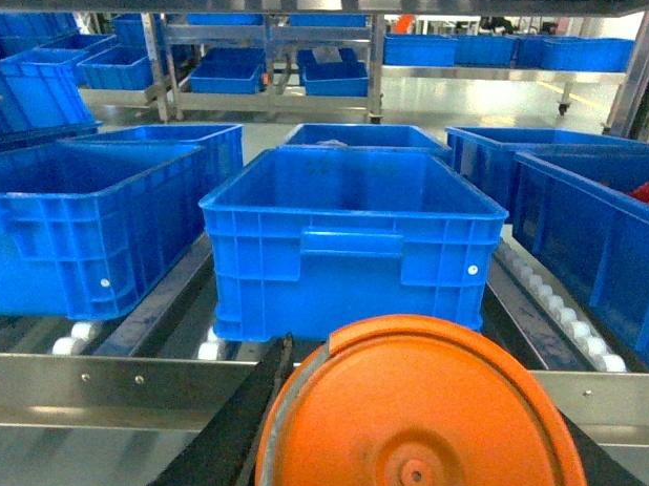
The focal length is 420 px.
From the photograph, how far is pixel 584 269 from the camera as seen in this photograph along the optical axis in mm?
605

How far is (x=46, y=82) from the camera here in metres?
1.113

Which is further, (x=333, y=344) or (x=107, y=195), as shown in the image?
(x=107, y=195)

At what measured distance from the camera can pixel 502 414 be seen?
0.205 ft

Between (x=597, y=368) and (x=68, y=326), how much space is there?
0.669m

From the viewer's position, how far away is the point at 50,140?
42.42 inches

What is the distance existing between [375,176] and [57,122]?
0.872 meters

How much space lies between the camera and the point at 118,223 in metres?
0.508

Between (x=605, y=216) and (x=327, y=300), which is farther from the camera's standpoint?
(x=605, y=216)

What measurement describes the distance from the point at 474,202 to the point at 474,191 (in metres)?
0.019

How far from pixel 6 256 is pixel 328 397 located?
0.571m

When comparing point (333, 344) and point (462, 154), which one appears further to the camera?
point (462, 154)

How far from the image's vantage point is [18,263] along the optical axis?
501mm

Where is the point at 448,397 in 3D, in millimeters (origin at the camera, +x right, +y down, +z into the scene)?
(19, 24, 63)

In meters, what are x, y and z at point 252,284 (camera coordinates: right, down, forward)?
(-0.078, 0.046, 0.457)

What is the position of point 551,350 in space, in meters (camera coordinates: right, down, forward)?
(0.252, 0.119, 0.455)

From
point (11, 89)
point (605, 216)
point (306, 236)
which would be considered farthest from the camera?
point (11, 89)

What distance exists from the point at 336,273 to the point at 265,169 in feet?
1.175

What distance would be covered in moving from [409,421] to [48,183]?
0.980 meters

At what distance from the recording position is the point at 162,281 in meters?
0.590

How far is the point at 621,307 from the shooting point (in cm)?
52.0

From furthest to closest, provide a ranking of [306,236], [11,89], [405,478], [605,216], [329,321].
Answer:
[11,89], [605,216], [329,321], [306,236], [405,478]

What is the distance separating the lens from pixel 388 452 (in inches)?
2.38
